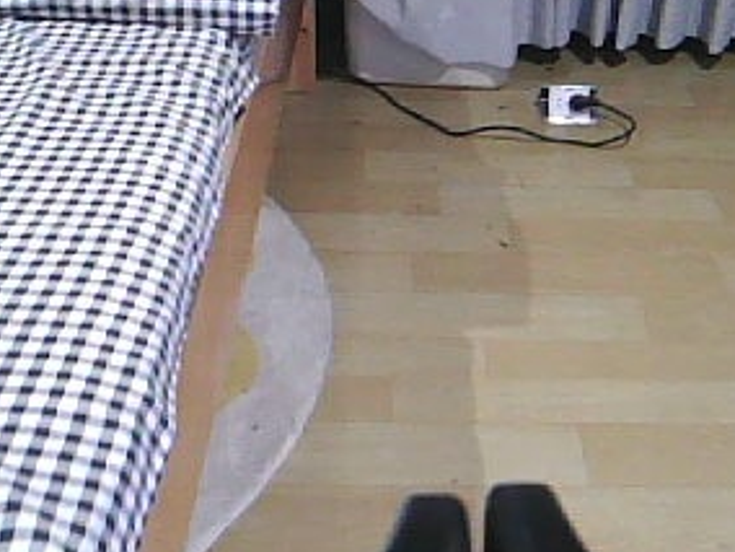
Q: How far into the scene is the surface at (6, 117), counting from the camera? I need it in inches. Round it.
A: roughly 50 inches
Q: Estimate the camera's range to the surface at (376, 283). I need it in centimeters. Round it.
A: roughly 198 centimeters
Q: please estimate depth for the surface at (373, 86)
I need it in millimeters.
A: roughly 2667 millimeters
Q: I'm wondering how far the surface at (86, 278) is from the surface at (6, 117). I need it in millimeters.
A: roughly 321 millimeters
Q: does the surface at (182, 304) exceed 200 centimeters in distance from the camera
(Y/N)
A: N
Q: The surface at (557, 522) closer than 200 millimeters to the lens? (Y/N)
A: Y
